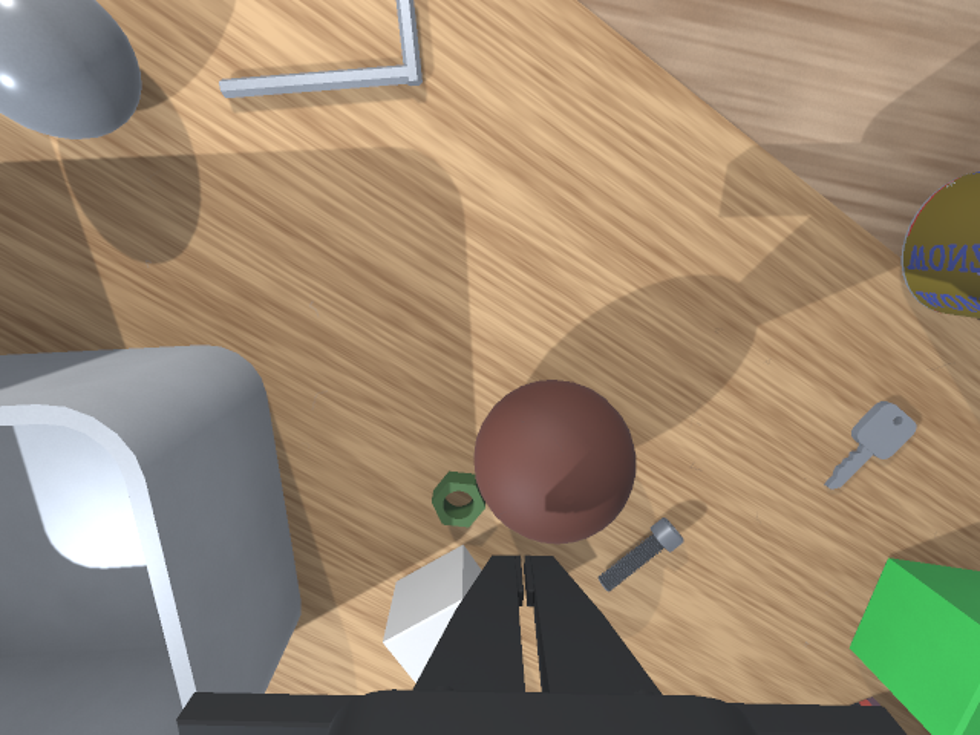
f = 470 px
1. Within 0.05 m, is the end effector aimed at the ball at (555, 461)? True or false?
True
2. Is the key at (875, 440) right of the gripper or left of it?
right
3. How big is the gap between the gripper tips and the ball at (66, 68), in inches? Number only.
7.2
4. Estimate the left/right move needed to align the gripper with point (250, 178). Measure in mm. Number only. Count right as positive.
-95
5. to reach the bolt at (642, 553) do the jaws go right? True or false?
True
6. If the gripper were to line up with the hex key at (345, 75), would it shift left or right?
left
